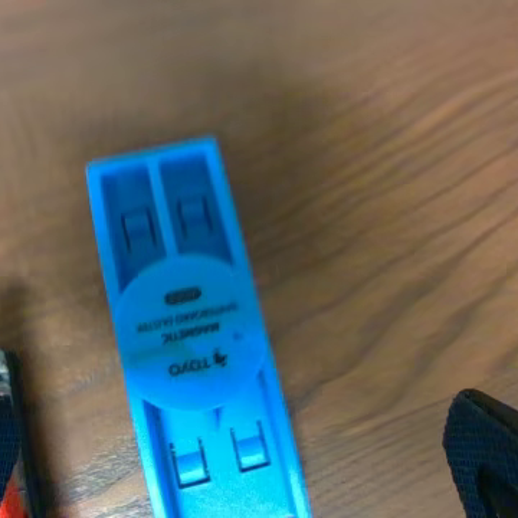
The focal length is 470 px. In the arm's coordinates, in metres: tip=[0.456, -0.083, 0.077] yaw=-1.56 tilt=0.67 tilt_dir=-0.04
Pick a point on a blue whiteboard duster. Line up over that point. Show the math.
Blue whiteboard duster: at (206, 400)
Spot straight below the gripper: (219, 405)
Error right in the picture ≈ -0.004 m
Error up in the picture ≈ 0.002 m
Picture right, in the arm's axes = (cos(yaw), sin(yaw)) = (cos(-1.56), sin(-1.56)) = (0.011, -1.000)
Picture up, in the arm's axes = (-sin(yaw), cos(yaw)) = (1.000, 0.011)
Move = error right * picture right + error up * picture up = -0.004 * (0.011, -1.000) + 0.002 * (1.000, 0.011) = (0.002, 0.004) m
Target = tip + move = (0.456, -0.083) + (0.002, 0.004) = (0.458, -0.079) m
Length of the move = sqrt(0.002^2 + 0.004^2) = 0.004 m
Lined up already (within 0.02 m)? 0.004 < 0.02, so yes
